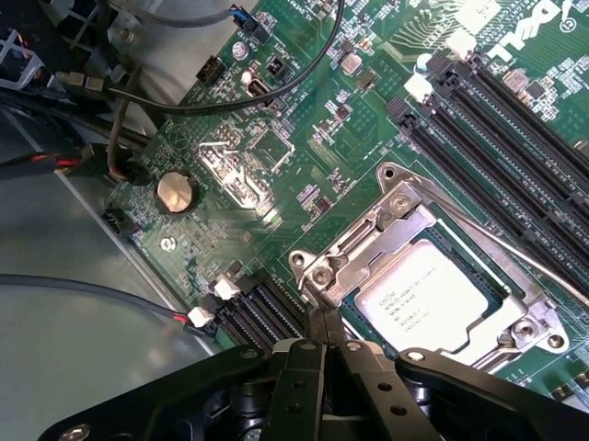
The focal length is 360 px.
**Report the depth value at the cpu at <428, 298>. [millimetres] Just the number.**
148

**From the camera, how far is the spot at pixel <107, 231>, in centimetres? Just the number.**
18.9

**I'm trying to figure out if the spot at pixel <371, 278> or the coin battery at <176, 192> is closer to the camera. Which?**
spot at pixel <371, 278>

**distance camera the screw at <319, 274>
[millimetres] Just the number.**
162

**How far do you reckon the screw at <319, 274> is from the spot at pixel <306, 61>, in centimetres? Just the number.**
9.5

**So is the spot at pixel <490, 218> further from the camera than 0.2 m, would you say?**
no

